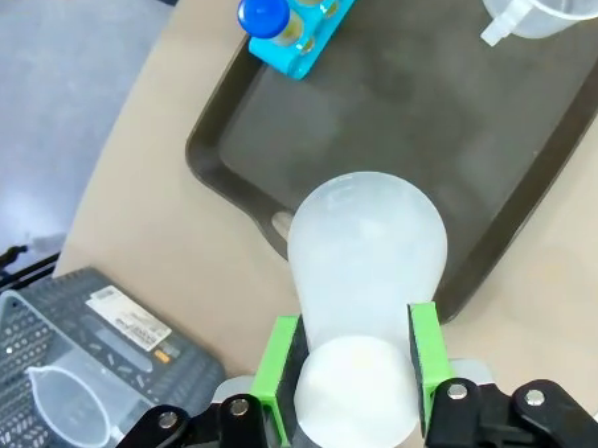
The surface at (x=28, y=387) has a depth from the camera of 54 cm.
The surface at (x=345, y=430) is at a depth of 12 cm.
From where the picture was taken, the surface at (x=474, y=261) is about 41 cm away.
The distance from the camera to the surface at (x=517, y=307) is 42 cm.
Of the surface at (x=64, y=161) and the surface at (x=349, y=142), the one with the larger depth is the surface at (x=64, y=161).
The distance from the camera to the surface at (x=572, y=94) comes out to 37 cm.
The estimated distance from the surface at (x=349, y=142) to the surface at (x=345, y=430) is 32 cm.
